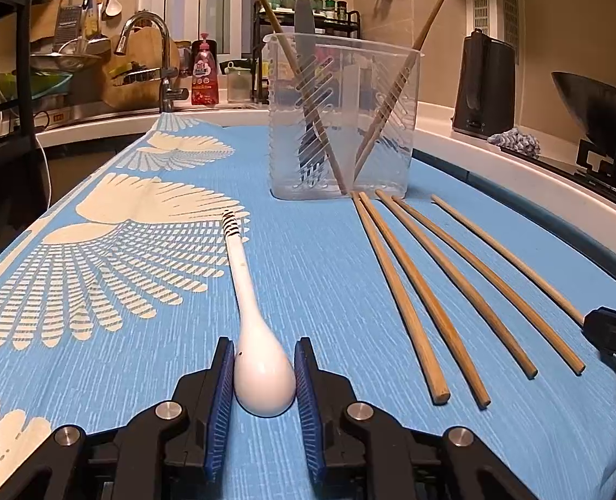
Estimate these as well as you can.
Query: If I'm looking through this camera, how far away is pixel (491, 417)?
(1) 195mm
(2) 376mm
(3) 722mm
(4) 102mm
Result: 4
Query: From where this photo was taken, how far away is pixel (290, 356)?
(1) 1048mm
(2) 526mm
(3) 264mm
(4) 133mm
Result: 4
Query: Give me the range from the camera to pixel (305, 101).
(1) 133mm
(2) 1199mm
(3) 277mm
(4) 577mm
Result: 3
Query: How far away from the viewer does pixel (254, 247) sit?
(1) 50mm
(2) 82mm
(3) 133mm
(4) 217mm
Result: 4
